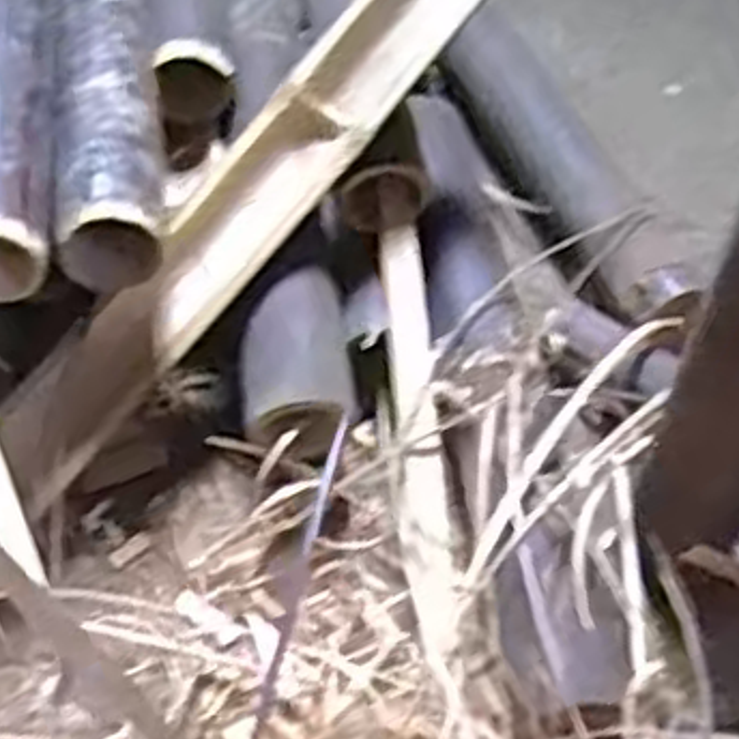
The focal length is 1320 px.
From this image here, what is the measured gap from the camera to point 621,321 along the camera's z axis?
84.6 centimetres

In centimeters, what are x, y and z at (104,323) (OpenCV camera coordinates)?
(-16.2, -2.8, 79.7)

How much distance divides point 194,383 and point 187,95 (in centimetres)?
19.1

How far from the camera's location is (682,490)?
69.5 cm

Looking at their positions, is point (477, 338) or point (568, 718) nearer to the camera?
point (568, 718)

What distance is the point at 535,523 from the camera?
71.0 cm

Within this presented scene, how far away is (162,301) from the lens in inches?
31.31

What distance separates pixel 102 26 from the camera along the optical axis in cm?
79.5

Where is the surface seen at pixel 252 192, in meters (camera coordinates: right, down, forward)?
(-0.073, -0.110, 0.815)

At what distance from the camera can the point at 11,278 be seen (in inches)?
26.51

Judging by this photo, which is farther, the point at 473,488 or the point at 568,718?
the point at 473,488

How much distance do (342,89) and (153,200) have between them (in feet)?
0.531

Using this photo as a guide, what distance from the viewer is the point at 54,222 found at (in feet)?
2.332

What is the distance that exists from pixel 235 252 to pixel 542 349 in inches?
7.62

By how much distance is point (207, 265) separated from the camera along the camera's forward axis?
0.790 metres

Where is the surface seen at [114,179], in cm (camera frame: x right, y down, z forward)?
(-13.9, -10.4, 71.8)

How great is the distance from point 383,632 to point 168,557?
136mm

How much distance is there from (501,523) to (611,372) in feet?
0.418

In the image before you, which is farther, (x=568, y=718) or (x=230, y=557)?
(x=230, y=557)

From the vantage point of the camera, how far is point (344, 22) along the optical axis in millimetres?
814

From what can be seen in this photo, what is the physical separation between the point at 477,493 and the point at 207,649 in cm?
17.6
